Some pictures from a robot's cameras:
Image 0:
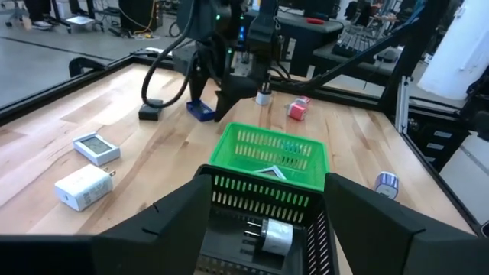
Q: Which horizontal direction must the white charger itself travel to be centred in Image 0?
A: right
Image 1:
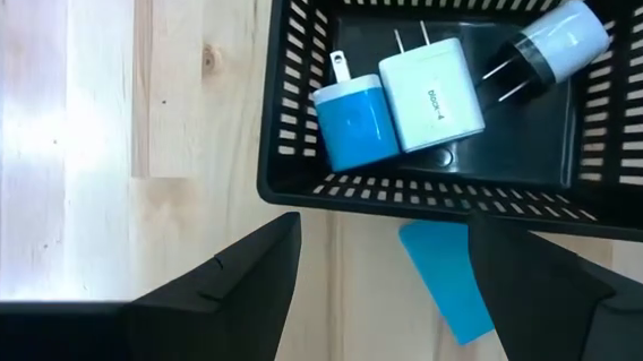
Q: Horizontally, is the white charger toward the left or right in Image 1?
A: right
